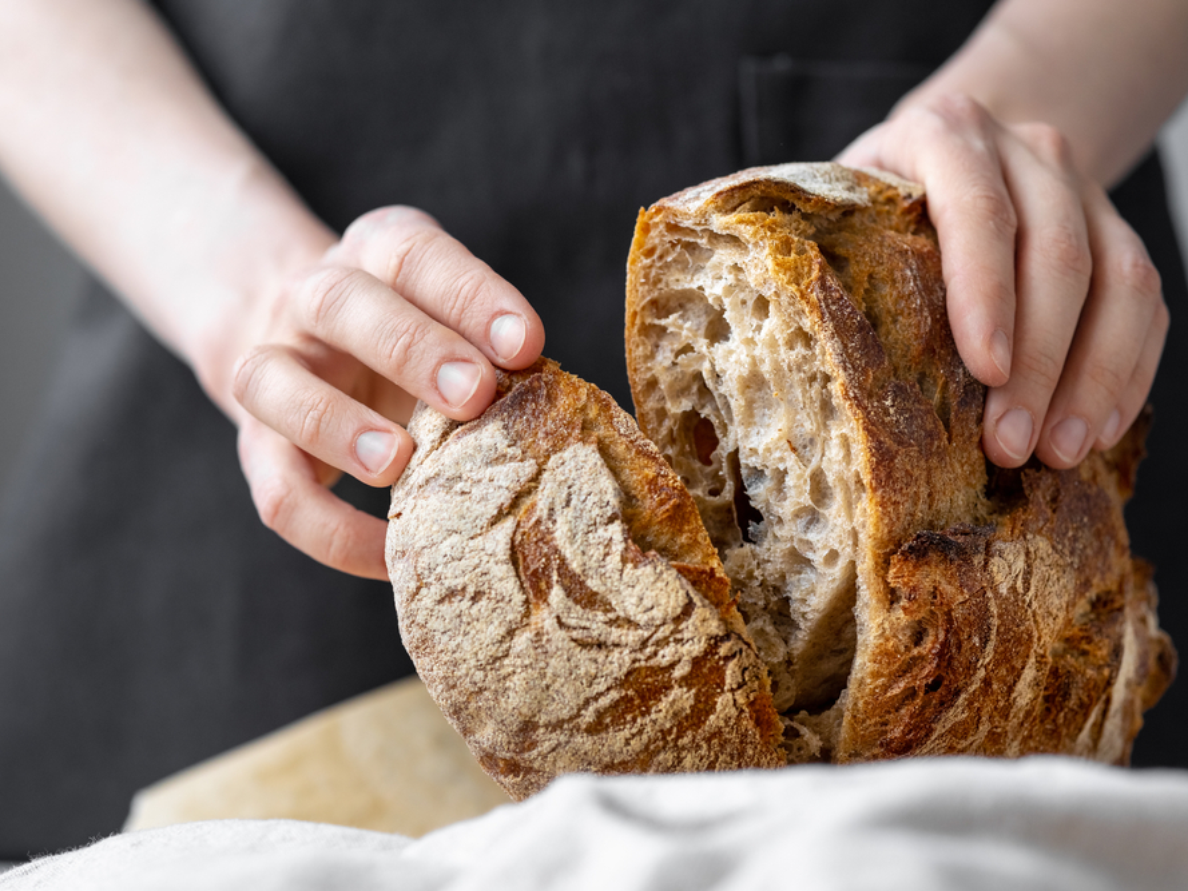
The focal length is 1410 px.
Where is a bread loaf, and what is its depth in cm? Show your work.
Position in the image: (767, 522)
Edges: (393, 512), (1125, 533)
Size in the image = √((1125 - 393)² + (533 - 512)²) = 732 px
Actual size ≈ 20.0 cm
Depth = focal length × actual size / size in the image = 1410 × 20.0 / 732 = 38.5 cm
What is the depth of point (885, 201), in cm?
43.1
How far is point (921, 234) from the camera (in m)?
0.43
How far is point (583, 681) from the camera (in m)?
0.36
